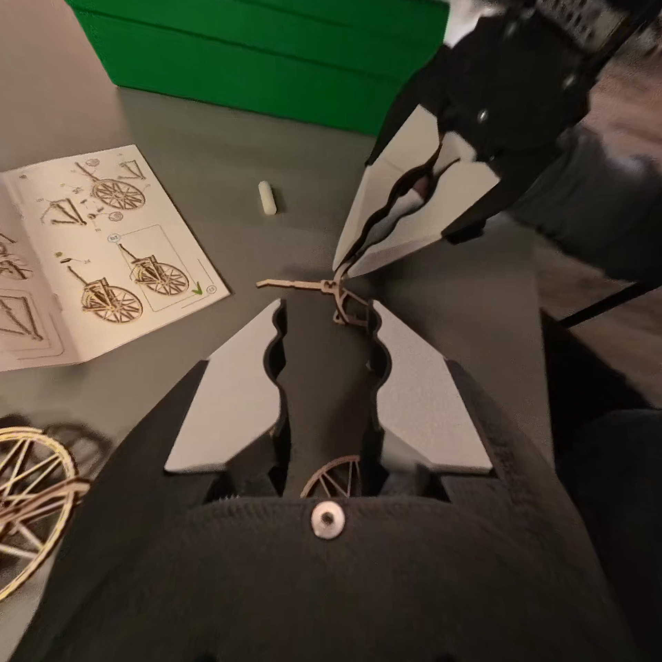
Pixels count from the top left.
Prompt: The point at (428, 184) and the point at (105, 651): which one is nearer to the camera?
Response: the point at (105, 651)

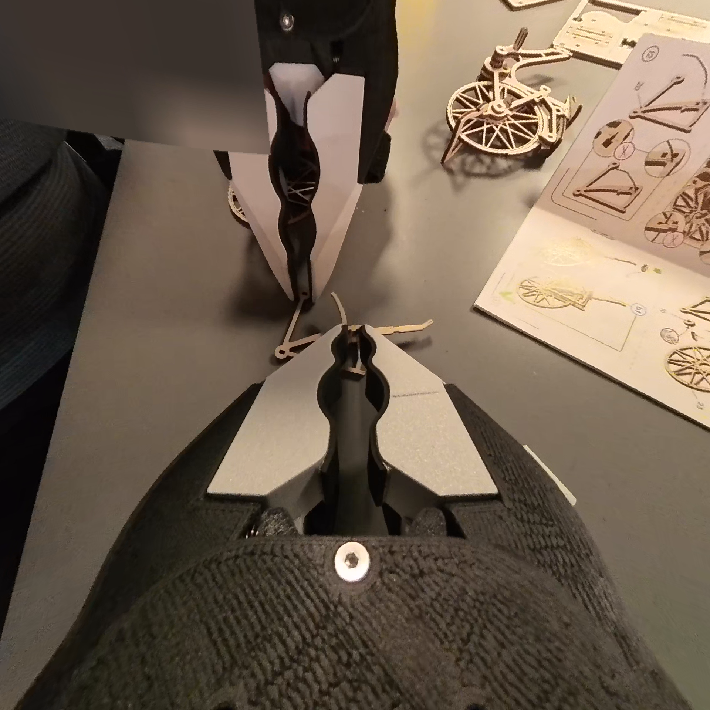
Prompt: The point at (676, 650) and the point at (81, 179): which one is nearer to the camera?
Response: the point at (676, 650)

